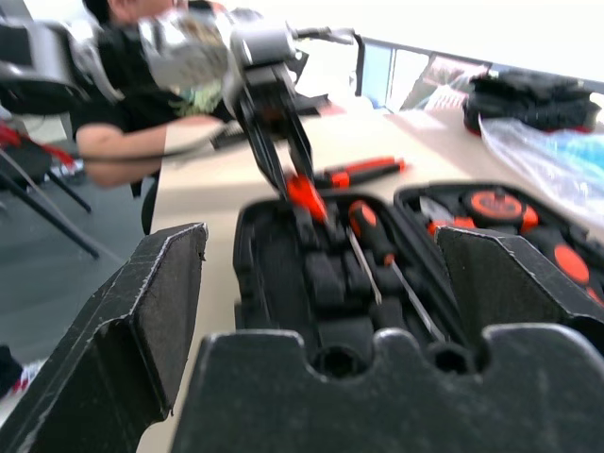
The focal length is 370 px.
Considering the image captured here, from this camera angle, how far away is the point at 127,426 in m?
0.062

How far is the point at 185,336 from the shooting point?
3.14 inches

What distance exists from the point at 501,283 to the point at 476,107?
597 millimetres

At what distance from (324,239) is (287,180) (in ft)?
0.198

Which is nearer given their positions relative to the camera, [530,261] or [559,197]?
[530,261]

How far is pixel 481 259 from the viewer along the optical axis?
81 mm

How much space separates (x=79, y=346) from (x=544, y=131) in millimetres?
702

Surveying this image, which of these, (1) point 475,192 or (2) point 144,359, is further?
(1) point 475,192

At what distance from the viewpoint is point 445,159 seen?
52.2 centimetres

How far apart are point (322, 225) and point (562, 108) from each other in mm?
495

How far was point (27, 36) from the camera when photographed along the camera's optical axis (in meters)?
0.278

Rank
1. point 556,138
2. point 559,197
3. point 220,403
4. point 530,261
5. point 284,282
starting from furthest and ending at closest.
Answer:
point 556,138, point 559,197, point 284,282, point 530,261, point 220,403

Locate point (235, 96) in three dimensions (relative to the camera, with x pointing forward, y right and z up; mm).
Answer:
(315, -51, 107)

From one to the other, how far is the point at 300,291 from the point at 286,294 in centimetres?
1.3

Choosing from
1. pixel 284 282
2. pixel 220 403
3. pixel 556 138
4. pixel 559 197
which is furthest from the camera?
pixel 556 138

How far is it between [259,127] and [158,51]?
0.109m

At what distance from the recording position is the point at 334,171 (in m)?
0.454

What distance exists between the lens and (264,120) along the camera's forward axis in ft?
1.021

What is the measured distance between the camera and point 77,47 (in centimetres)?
30.3

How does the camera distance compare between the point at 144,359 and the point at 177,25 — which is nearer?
the point at 144,359

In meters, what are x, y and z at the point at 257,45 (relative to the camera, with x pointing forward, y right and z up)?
(0.282, -0.030, 0.135)

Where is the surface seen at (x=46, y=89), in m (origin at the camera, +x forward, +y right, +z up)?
(0.290, -0.195, 0.105)

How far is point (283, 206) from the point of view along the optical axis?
35.8 cm
